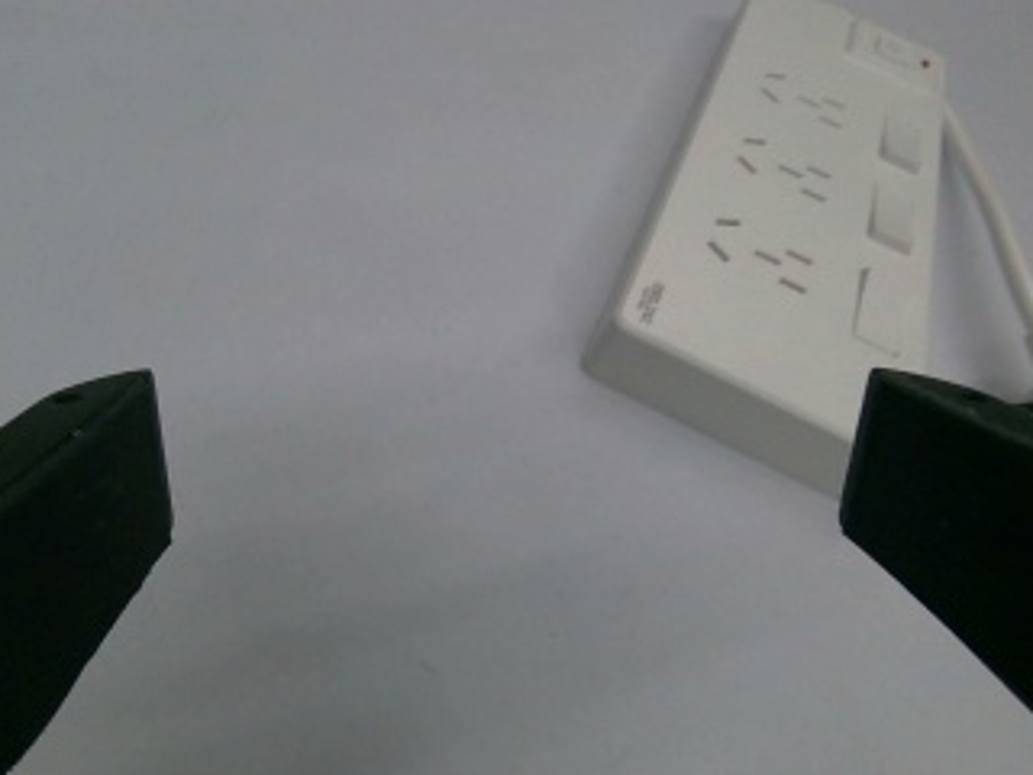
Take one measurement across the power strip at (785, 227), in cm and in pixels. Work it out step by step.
Actual span ≈ 8.5 cm
Edge pixels: (670, 175), (928, 293)
Span in the image = √((928 − 670)² + (293 − 175)²) = 284 px
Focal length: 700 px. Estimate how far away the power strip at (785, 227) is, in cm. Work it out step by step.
Depth = focal length × actual span / span in the image = 700 × 8.5 / 284 = 21.0 cm
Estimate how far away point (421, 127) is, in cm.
24.2
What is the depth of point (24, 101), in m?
0.21
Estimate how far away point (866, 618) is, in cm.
17.9
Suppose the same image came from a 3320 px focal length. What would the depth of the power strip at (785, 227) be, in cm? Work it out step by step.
Depth = focal length × actual span / span in the image = 3320 × 8.5 / 284 = 99.4 cm
